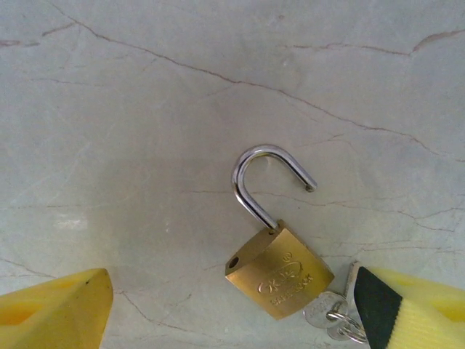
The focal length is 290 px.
<question>Figure out the three-component gripper-frame offset to the brass padlock seen at (x=280, y=279). (Unit: m) Reply in plain English.</question>
<answer>0.014 m to the right, 0.006 m up and 0.004 m back to get there.</answer>
<question>Vertical misalignment, gripper frame, to the key seen at (x=323, y=309): how much and which way? (Unit: m) Reply in plain English.</question>
<answer>0.016 m down in the wrist view.</answer>
<question>Is the key seen at (x=323, y=309) sitting left or right of the fingertips? Reply in plain English.</question>
<answer>Right!</answer>
<question>What's the camera depth reading for the key seen at (x=323, y=309)? (Unit: m) Reply in plain English.</question>
<answer>Its depth is about 0.102 m.</answer>
